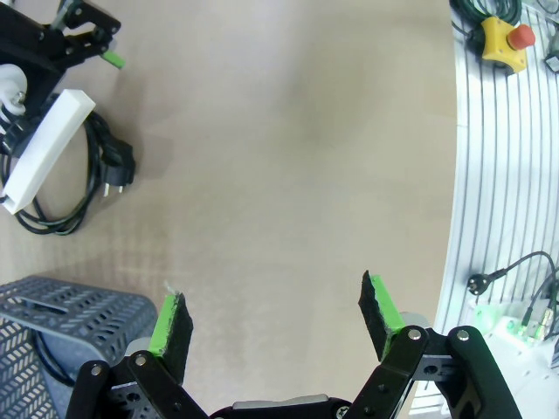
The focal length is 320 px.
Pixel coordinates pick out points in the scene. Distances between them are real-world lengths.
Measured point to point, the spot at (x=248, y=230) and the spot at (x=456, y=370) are 239 mm apart.
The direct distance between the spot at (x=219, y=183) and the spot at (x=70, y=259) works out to 203 mm.
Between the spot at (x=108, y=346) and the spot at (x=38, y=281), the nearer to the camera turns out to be the spot at (x=108, y=346).
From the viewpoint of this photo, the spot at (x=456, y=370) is 84 mm away.
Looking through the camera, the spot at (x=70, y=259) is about 309 mm away.
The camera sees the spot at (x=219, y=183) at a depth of 298 mm.
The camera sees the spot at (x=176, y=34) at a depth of 280 mm.
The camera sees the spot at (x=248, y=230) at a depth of 303 mm.
